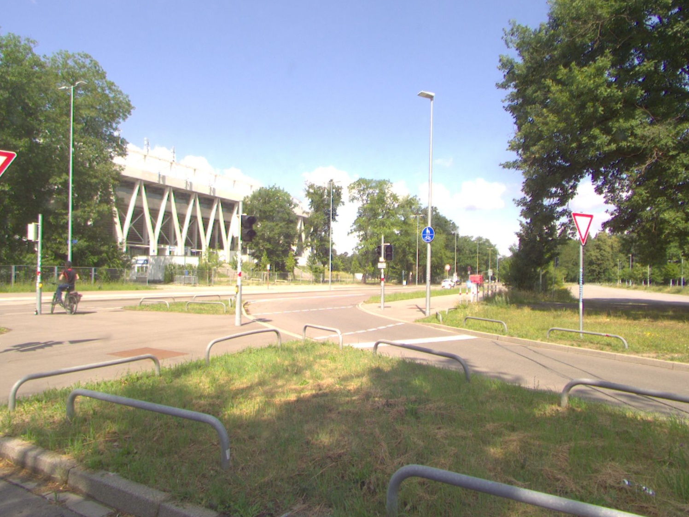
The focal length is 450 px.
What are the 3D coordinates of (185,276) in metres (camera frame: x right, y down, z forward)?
(-21.14, 2.32, 59.34)

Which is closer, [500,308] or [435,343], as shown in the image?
[435,343]

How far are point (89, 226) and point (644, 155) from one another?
49204 mm

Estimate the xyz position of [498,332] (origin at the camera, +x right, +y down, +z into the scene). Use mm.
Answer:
(4236, 1963, 12504)

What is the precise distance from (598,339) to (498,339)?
7.60 feet

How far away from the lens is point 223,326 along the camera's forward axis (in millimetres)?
12693

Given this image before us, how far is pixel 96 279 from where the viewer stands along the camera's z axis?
46059 mm

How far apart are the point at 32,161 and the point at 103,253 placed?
10.4 m

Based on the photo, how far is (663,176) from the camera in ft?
49.1

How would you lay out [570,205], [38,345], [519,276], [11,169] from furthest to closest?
[519,276] > [570,205] > [38,345] > [11,169]

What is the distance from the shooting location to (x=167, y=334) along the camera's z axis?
10785 mm

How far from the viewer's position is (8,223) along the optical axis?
132ft

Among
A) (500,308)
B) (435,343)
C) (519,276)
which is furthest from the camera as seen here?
(519,276)

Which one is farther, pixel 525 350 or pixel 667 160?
pixel 667 160

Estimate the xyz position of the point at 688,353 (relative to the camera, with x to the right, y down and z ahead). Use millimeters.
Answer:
(6973, 1855, 9317)

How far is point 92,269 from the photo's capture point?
4495 cm

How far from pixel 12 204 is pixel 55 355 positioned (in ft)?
133

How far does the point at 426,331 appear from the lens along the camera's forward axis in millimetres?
13459

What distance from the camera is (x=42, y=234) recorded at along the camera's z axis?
1609cm

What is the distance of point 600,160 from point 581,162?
0.67 m

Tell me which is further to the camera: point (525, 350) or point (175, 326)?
point (175, 326)

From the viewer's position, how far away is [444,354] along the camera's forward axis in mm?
8934

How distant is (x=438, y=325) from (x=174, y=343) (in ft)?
26.7
